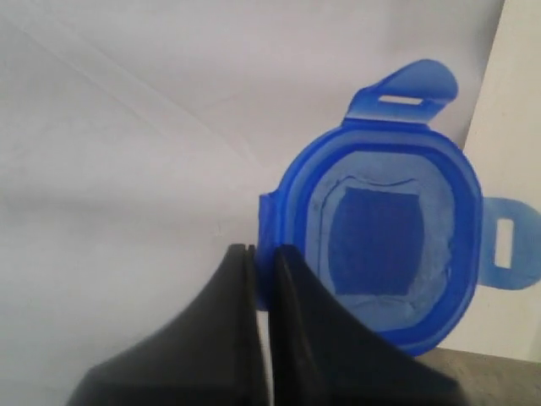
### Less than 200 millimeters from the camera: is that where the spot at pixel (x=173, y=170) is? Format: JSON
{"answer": false}

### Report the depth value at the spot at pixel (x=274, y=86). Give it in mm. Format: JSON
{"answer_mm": 420}

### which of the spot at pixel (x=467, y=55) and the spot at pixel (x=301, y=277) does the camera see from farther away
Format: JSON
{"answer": "spot at pixel (x=467, y=55)"}

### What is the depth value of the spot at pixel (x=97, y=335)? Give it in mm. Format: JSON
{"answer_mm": 448}

